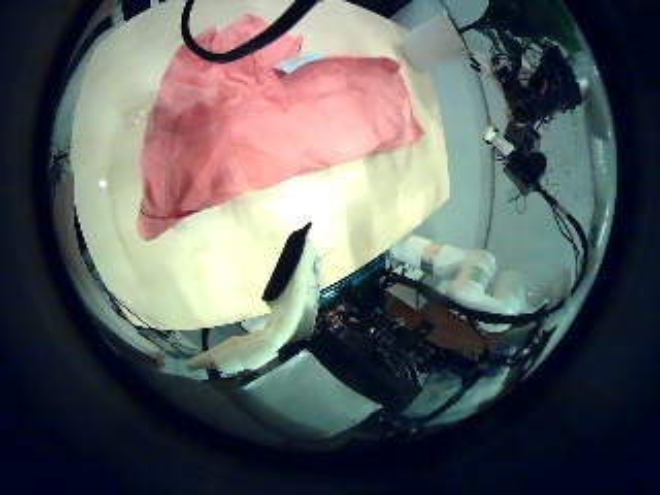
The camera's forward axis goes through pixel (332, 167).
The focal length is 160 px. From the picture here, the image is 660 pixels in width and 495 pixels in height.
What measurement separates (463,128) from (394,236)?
885 mm

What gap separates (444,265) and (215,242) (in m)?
0.51

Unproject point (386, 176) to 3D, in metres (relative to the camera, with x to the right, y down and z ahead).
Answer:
(0.139, 0.023, 0.387)

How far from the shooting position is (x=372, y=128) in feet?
1.10

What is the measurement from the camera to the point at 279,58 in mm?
242

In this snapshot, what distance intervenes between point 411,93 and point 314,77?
0.36 m

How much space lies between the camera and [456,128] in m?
0.83

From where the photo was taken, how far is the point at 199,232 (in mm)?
190

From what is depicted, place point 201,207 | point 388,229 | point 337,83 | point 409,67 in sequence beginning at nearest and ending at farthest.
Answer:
1. point 201,207
2. point 337,83
3. point 388,229
4. point 409,67

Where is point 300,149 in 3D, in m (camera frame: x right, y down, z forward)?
(-0.051, -0.028, 0.244)

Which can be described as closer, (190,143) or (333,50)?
(190,143)

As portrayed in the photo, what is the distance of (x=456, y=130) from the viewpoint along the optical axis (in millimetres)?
835

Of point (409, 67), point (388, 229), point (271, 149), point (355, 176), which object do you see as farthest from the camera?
point (409, 67)

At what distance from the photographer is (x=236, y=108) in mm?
197

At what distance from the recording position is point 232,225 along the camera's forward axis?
0.719 feet

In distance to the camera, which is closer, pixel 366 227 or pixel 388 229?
pixel 366 227

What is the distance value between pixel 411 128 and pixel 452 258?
0.38 metres

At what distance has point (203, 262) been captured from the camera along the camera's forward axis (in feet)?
0.61

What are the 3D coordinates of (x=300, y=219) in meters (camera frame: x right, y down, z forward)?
(-0.060, 0.097, 0.277)

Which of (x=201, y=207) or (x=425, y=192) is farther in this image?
(x=425, y=192)

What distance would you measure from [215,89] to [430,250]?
22.59 inches

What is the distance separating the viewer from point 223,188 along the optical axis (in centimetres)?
18.5

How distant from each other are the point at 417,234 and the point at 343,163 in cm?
135.6
